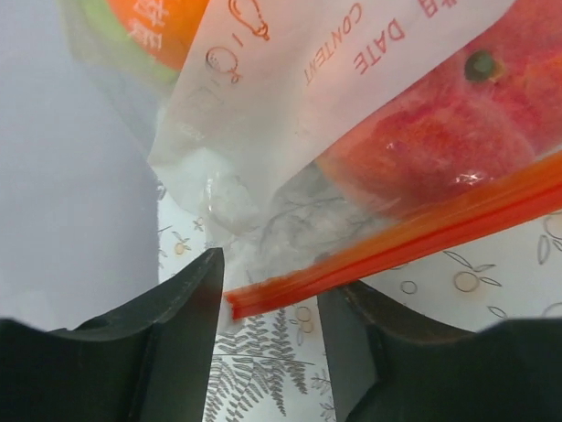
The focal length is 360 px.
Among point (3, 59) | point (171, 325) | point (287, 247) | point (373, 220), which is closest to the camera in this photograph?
point (171, 325)

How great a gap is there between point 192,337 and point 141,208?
0.718ft

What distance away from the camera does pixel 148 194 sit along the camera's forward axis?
297mm

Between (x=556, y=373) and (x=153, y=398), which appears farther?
(x=153, y=398)

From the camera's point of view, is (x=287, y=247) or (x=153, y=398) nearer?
(x=153, y=398)

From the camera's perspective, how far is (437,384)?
0.049 meters

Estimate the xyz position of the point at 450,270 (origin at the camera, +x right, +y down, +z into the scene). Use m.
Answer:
(0.068, 0.024, 0.145)

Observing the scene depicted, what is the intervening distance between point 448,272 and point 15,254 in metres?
0.249

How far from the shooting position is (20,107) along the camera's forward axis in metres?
0.233

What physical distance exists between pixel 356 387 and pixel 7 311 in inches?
9.19

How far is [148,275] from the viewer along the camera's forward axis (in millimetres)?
285

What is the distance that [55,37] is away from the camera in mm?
254

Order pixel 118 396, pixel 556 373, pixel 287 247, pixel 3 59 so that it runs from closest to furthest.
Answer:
pixel 556 373 → pixel 118 396 → pixel 287 247 → pixel 3 59

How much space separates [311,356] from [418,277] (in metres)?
0.068

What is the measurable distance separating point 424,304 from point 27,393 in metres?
0.144

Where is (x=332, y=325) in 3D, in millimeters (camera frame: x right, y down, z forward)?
(15, 34, 108)

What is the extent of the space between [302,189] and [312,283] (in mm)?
76

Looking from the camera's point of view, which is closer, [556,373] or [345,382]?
[556,373]

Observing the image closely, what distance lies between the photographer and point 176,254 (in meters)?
0.248

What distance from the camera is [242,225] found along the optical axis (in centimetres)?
19.6

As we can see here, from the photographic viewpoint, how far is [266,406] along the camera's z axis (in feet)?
0.635

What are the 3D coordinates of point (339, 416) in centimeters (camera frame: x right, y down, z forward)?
(1.6, 5.7, 9.8)

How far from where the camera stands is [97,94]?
274 millimetres
